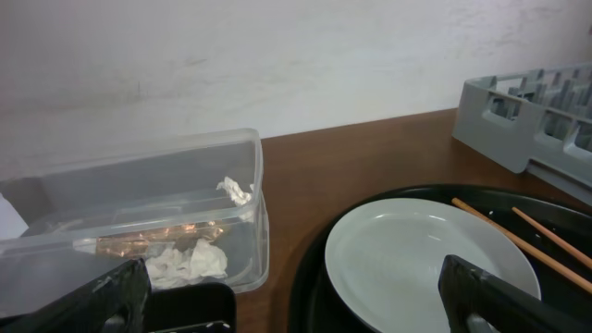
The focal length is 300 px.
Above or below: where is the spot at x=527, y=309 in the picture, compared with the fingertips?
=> The spot at x=527, y=309 appears below the fingertips in the picture.
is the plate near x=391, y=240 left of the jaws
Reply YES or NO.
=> NO
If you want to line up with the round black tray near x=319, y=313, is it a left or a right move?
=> Hmm, right.
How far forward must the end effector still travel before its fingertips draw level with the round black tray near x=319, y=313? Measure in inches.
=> Around 4.5in forward.
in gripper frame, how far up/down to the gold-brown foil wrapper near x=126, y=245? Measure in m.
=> Go 0.133m down.
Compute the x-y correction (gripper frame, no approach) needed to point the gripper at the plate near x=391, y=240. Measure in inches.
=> Move the gripper 4.3in right and 6.0in down.
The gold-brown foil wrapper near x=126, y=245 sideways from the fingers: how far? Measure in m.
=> Close to 0.173m left.
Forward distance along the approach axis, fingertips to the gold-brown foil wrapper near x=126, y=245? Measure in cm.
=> Around 16.6cm to go.
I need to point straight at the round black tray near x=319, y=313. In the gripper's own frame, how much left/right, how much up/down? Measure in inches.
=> The gripper should go 0.8in right and 6.5in down.
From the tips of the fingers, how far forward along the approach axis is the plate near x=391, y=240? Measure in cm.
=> It's 19.7cm.
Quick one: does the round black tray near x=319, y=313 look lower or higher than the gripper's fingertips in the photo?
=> In the photo, the round black tray near x=319, y=313 appears lower than the gripper's fingertips.
